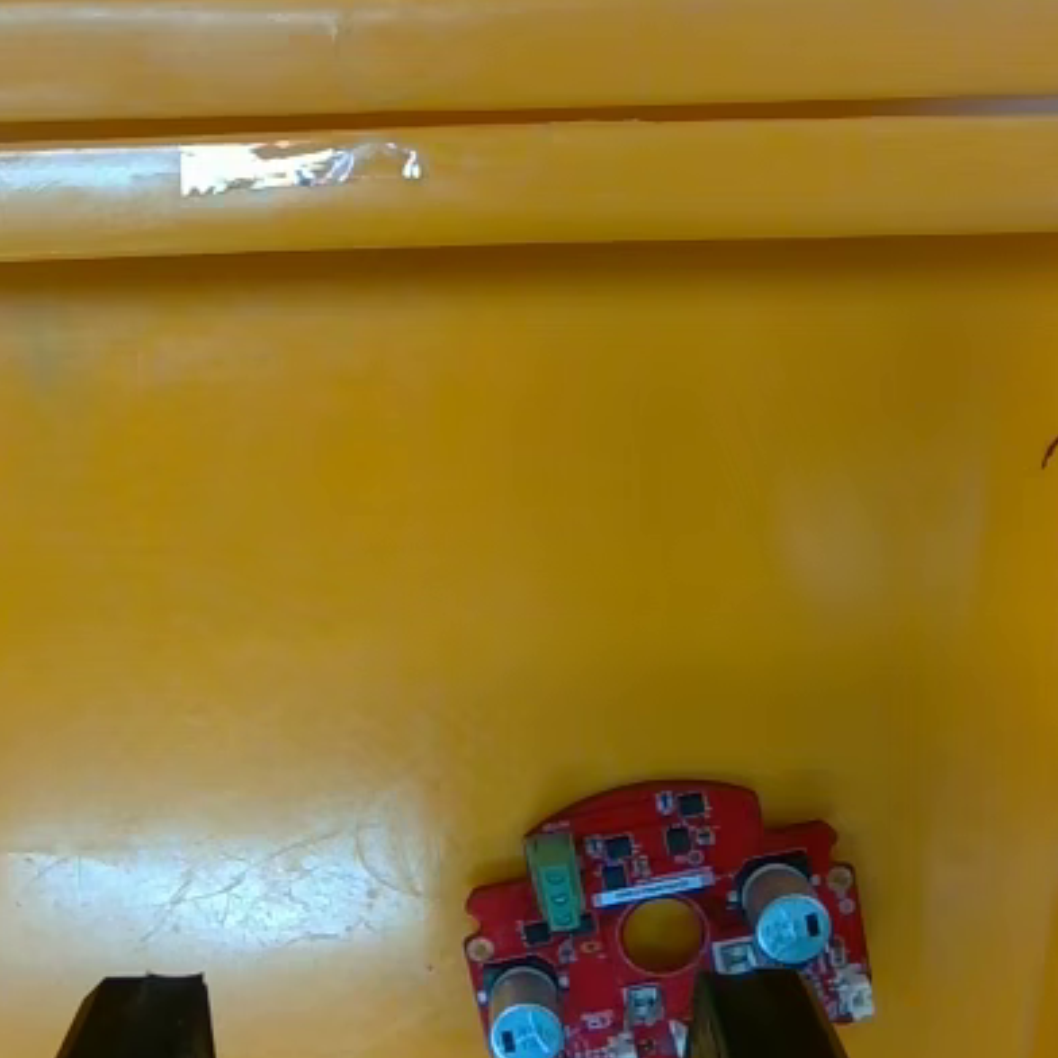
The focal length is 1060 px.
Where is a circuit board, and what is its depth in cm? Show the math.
Position in the image: (616, 1037)
Endpoints: (492, 1053), (835, 837)
Size in the image = √((835 − 492)² + (1053 − 837)²) = 405 px
Actual size ≈ 9.1 cm
Depth = focal length × actual size ÷ size in the image = 1060 × 9.1 ÷ 405 = 23.8 cm
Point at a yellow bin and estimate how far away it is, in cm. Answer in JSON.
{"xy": [314, 306], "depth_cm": 20.7}
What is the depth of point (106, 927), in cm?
25.2
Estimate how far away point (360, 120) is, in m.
0.135
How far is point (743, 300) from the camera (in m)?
0.207
